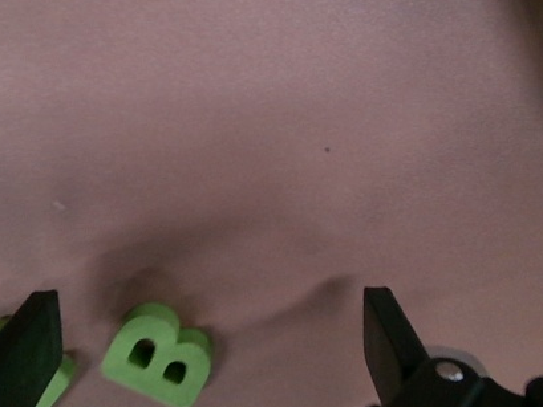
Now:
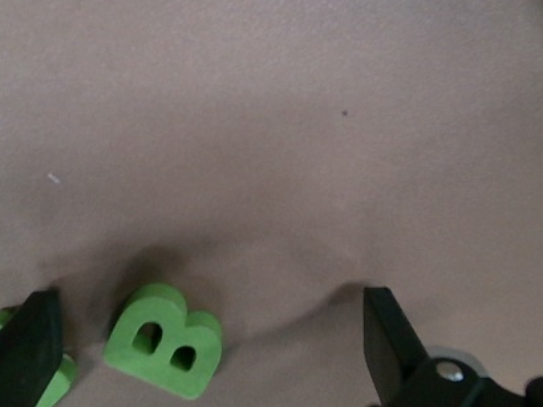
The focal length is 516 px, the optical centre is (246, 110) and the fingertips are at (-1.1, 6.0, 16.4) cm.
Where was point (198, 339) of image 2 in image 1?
[188, 355]
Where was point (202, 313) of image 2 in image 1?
[193, 330]
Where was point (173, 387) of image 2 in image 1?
[165, 399]
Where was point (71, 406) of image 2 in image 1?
out of view
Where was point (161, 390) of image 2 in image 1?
[154, 401]
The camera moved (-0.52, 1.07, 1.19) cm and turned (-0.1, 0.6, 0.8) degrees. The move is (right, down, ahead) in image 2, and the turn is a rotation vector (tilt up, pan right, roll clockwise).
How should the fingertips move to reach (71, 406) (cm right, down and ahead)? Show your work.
Same point in image 1: out of view, so can't triangulate
Depth by eye ≈ 15.2 cm
Right of the camera = (x − centre x) × depth / focal length = (71 − 246) × 15.2 / 516 = -5.2 cm
Down from the camera = (y − centre y) × depth / focal length = (406 − 110) × 15.2 / 516 = 8.7 cm
Offset = (right, down, depth) − fingertips = (-5.2, 8.7, 15.2) − (-1.1, 6.0, 16.4) = (-4.1, 2.7, -1.2) cm
Between the fingers? no
